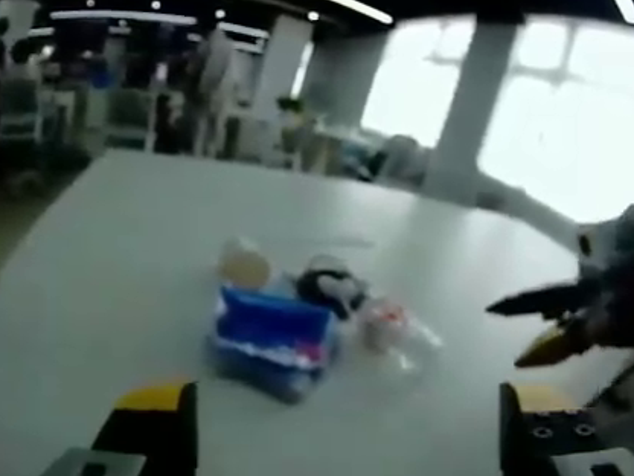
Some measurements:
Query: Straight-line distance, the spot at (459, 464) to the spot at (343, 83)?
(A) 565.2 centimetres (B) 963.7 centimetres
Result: (A) 565.2 centimetres
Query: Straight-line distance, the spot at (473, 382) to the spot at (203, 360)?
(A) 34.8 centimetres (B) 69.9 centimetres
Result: (A) 34.8 centimetres
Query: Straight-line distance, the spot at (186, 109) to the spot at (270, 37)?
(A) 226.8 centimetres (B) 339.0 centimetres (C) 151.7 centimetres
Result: (B) 339.0 centimetres
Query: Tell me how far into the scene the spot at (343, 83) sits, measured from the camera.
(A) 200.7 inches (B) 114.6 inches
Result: (A) 200.7 inches
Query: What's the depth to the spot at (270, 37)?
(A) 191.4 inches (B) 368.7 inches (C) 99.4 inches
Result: (A) 191.4 inches
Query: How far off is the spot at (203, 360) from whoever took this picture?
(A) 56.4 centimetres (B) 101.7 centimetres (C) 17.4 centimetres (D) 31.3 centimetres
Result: (D) 31.3 centimetres
